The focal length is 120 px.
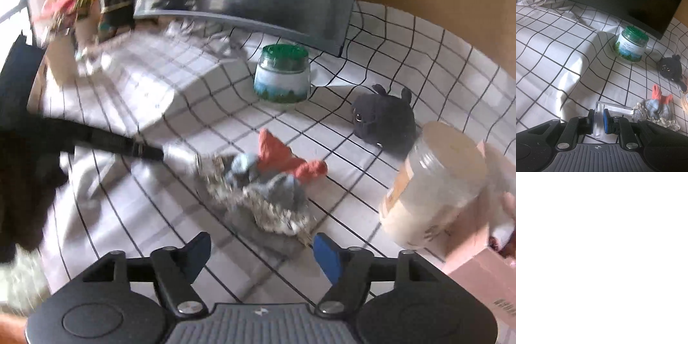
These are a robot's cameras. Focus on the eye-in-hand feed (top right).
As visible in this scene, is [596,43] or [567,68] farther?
[596,43]

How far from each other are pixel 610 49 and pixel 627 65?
0.060 meters

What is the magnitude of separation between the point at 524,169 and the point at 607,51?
284 mm

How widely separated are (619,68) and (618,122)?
191mm

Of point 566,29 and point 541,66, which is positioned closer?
point 541,66

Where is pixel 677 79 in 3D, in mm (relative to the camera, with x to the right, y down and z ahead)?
(236, -18, 308)

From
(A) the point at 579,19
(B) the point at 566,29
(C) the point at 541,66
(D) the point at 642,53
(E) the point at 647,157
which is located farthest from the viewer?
(A) the point at 579,19

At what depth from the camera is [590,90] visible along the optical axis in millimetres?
198

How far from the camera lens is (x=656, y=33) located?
0.269 m

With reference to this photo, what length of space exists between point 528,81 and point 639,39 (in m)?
0.240

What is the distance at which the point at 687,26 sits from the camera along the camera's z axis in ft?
1.067

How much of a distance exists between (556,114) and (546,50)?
4.61 inches

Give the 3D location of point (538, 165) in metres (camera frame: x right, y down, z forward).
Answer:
(-0.030, 0.039, 0.040)

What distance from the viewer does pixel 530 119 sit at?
13.0 cm

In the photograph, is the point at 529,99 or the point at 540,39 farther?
the point at 540,39

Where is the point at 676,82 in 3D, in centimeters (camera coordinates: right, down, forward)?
(24.9, -1.1, 33.1)

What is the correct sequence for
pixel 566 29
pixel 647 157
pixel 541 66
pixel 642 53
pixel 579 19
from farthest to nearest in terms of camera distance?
pixel 579 19
pixel 642 53
pixel 566 29
pixel 541 66
pixel 647 157

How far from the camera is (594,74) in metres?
0.222

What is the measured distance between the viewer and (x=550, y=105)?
0.503 ft

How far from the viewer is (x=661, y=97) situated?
0.214 meters

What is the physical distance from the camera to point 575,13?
346mm

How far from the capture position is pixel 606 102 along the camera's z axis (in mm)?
168

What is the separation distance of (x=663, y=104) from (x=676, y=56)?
0.204 metres
